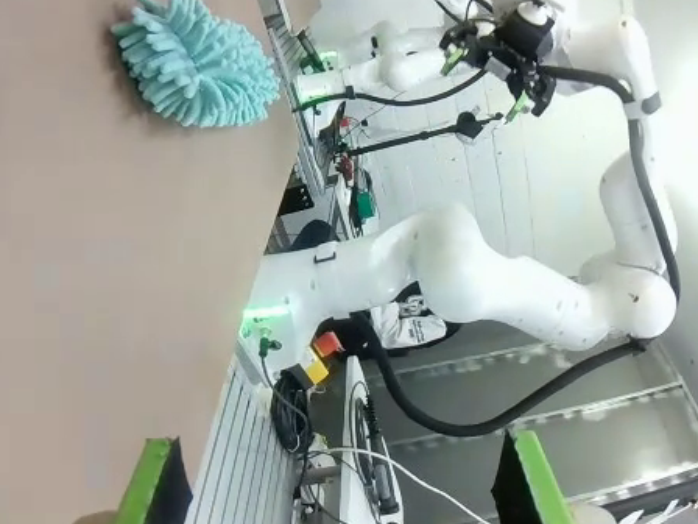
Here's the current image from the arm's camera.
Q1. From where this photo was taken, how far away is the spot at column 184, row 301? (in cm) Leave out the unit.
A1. 38.9

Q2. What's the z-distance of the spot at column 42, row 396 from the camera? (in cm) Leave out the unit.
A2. 22.4

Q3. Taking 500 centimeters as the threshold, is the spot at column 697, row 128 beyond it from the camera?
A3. no

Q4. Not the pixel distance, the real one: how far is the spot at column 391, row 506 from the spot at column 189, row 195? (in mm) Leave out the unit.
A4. 955

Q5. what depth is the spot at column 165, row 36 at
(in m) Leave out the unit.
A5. 0.363

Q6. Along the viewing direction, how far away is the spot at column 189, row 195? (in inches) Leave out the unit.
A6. 17.2

